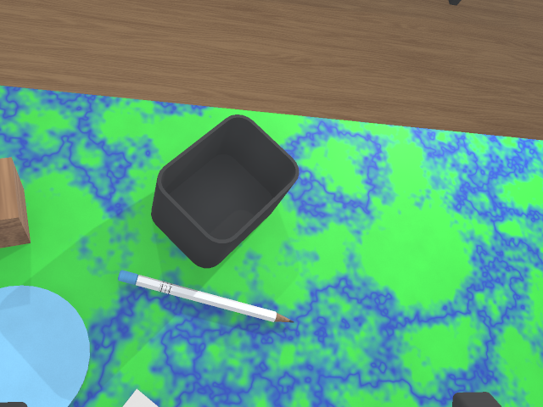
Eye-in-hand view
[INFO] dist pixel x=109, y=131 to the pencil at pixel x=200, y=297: 17 cm
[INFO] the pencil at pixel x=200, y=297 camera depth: 38 cm
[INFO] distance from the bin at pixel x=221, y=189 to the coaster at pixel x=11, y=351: 20 cm
